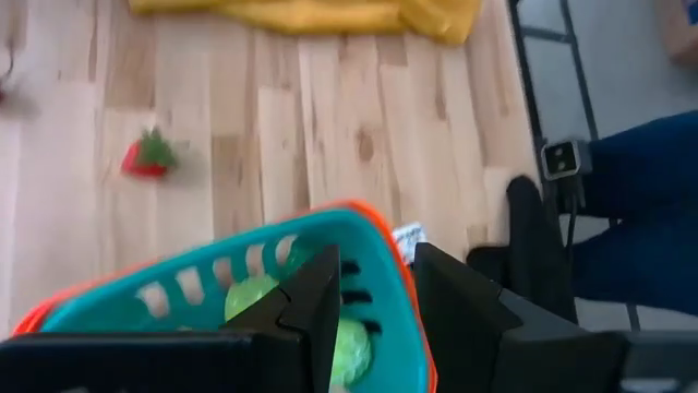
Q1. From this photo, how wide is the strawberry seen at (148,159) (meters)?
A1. 0.038 m

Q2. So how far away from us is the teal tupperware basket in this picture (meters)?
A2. 0.278 m

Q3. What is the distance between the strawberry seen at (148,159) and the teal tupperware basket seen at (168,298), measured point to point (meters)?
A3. 0.110 m

